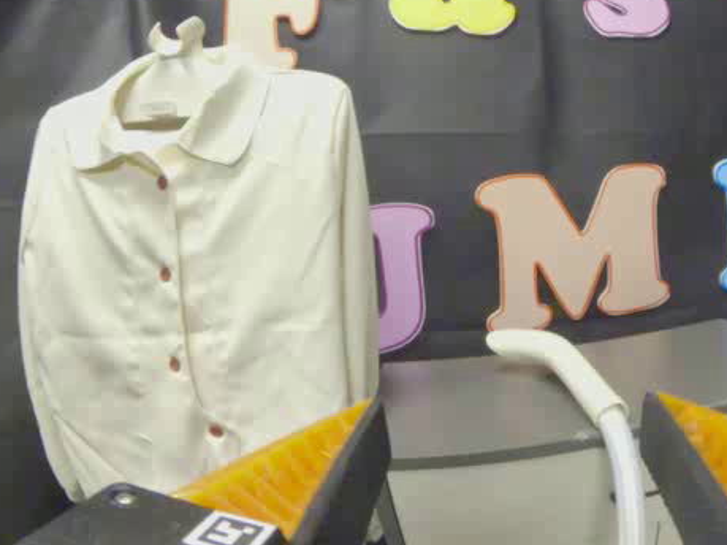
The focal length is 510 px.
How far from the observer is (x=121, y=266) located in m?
0.498

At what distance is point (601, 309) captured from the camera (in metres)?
0.841

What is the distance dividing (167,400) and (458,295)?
53.6 cm

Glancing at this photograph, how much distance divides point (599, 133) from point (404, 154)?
0.352m

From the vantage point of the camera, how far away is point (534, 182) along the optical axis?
2.699ft

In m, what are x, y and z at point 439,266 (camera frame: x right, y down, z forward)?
(0.128, -0.011, 0.859)

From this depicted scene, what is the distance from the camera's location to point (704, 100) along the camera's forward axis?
76.4 cm

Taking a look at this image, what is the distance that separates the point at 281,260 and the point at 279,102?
0.592ft

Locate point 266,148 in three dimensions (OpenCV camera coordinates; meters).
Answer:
(-0.099, -0.133, 0.484)

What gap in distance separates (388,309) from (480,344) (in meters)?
0.172

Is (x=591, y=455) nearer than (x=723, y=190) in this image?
Yes

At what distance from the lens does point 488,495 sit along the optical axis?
414 mm

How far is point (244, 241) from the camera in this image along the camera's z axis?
48.3cm

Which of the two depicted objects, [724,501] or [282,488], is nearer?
[724,501]

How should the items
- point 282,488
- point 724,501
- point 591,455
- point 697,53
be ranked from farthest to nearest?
point 697,53 → point 591,455 → point 282,488 → point 724,501

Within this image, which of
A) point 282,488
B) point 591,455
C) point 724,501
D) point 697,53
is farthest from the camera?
point 697,53

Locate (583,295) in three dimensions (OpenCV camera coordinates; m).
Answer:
(0.379, 0.055, 0.838)

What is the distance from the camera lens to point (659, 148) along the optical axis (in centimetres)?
79.0

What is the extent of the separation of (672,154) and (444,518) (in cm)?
80.5

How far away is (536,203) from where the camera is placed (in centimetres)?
82.7

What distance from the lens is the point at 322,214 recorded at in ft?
1.571

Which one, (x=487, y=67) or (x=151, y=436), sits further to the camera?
(x=487, y=67)

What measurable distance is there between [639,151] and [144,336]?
2.785ft
